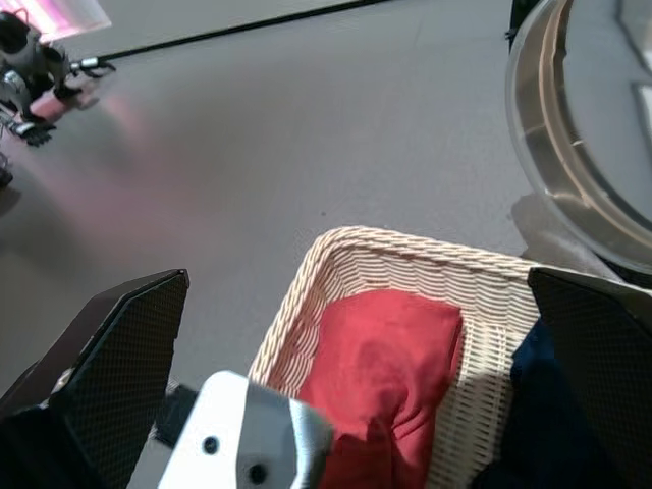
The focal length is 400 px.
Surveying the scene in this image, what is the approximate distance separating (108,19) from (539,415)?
263.0cm

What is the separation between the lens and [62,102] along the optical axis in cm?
205.2

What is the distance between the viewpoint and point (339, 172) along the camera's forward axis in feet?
3.43

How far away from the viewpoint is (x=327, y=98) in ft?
4.28

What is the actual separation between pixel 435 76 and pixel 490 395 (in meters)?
1.11

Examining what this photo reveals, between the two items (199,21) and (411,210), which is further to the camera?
(199,21)

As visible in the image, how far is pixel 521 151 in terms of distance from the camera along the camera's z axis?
1.294 feet

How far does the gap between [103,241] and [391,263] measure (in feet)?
3.64

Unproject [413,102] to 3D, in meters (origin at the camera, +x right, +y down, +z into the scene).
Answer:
(0.256, -0.405, 1.143)

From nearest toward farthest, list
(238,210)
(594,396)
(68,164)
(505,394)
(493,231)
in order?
(594,396) < (505,394) < (493,231) < (238,210) < (68,164)

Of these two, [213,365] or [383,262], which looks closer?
[383,262]

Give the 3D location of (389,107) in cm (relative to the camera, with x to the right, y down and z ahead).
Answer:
(19.2, -39.8, 116.5)

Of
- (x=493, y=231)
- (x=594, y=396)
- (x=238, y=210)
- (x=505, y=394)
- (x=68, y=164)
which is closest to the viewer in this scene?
(x=594, y=396)

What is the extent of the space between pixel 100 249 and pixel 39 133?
1062 mm

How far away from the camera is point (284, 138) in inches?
48.69

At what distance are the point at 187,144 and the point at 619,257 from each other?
134.0cm

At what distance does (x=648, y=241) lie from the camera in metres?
0.33

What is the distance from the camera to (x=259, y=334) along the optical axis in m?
0.81

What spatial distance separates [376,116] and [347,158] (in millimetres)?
185

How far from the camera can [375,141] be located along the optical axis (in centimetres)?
108.3

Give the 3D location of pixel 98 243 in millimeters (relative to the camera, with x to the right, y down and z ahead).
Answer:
(-672, 3, 1179)

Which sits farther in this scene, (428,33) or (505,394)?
(428,33)

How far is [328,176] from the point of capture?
1051 mm
